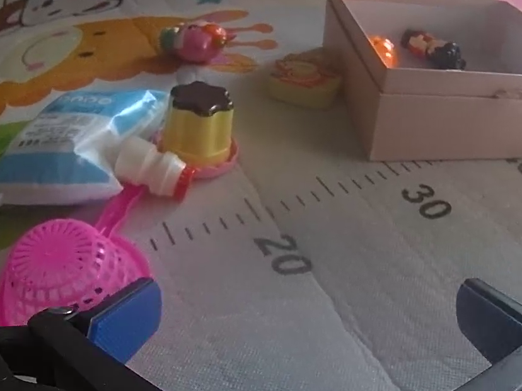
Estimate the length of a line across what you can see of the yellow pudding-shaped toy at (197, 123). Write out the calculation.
Actual size: about 4.0 cm
Opposite edges: (166, 116), (231, 132)
Size in the image = sqrt((231 - 166)^2 + (132 - 116)^2) = 67 px
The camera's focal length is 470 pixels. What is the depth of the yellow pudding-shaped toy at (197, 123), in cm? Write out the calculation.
Depth = focal length * actual size / size in the image = 470 * 4.0 / 67 = 28.1 cm
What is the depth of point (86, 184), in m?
0.23
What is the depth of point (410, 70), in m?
0.28
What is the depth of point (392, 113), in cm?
29.4
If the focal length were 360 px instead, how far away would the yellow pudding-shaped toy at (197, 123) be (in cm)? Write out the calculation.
Depth = focal length * actual size / size in the image = 360 * 4.0 / 67 = 21.5 cm
